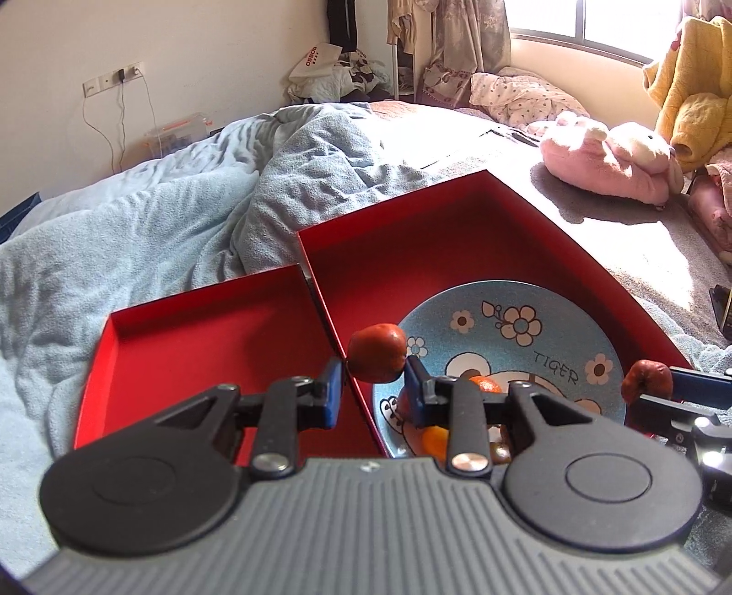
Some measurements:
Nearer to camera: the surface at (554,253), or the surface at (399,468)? the surface at (399,468)
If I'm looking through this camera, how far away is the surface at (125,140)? 52.1 inches
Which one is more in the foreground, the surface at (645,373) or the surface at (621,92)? the surface at (645,373)
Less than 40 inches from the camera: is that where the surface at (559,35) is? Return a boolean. false
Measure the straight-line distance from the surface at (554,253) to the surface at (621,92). 71.0 inches
